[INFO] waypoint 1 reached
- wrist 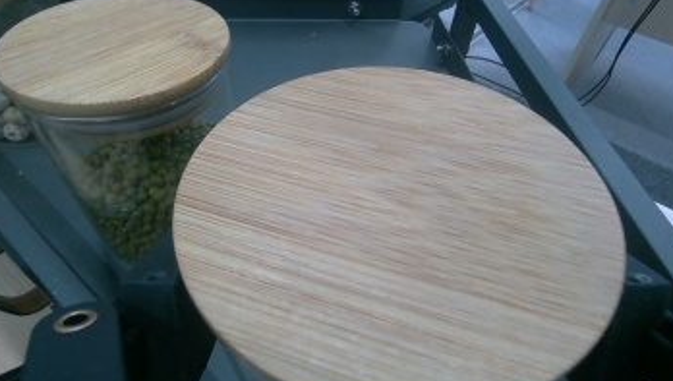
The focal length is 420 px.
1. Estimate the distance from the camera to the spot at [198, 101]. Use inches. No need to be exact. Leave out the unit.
5
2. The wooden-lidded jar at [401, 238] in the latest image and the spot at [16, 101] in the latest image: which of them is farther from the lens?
spot at [16, 101] in the latest image
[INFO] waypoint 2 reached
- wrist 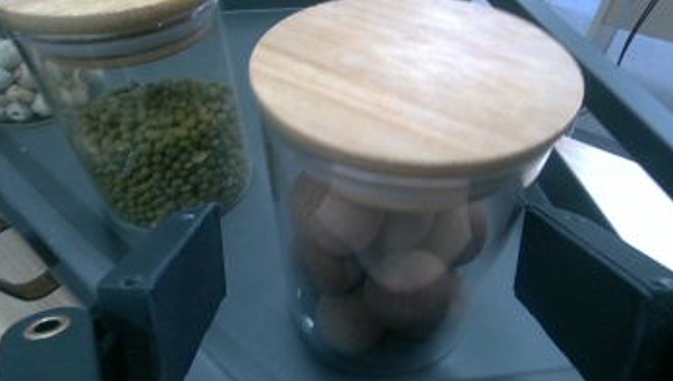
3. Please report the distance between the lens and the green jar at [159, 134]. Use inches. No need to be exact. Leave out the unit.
5
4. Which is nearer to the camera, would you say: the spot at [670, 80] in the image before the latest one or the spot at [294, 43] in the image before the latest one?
spot at [294, 43] in the image before the latest one
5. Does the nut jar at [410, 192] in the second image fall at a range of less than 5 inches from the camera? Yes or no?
Yes.
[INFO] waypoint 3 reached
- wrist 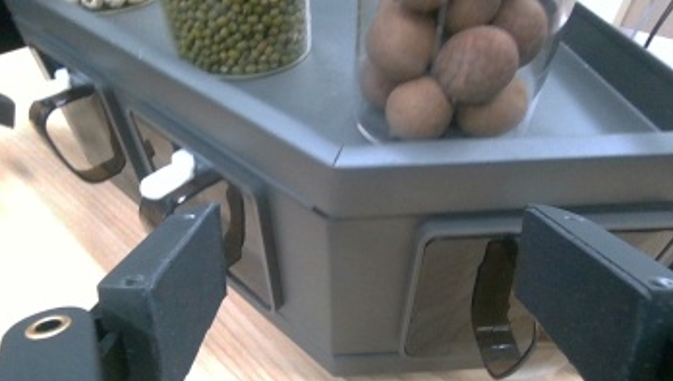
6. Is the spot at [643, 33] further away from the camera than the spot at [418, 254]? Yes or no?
Yes.
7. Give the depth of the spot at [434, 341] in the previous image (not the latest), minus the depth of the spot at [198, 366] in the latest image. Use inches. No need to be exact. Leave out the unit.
-4
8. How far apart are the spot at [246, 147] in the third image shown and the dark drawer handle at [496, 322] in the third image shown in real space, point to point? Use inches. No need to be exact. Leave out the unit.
4
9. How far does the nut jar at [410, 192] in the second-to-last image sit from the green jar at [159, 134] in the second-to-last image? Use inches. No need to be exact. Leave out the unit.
4
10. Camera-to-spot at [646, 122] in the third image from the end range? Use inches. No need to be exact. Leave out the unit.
63
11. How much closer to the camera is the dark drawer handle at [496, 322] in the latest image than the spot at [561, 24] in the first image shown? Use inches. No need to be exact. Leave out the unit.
77
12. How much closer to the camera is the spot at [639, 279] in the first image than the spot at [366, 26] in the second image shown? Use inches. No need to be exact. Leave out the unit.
1
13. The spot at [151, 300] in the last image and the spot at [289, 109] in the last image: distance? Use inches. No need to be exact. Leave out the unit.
4
